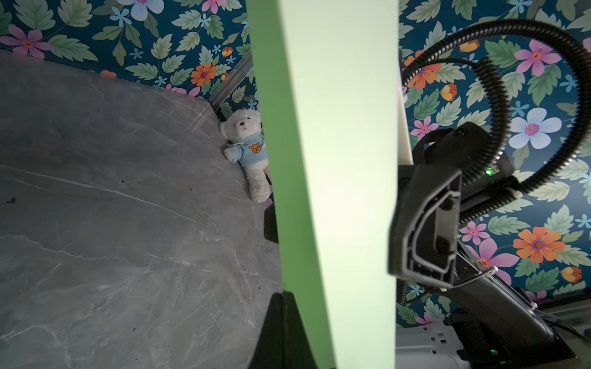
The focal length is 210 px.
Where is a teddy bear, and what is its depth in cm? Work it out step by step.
Pixel: (241, 128)
Edge pixels: (237, 110), (254, 201)
Size in the image = √((254 - 237)² + (201 - 110)²) = 93 px
True size ≈ 29.8 cm
Distance from the camera = focal length × true size / size in the image = 210 × 29.8 / 93 = 67.3 cm
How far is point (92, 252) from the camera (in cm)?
31.0
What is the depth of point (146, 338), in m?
0.31
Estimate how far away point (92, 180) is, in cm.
35.6
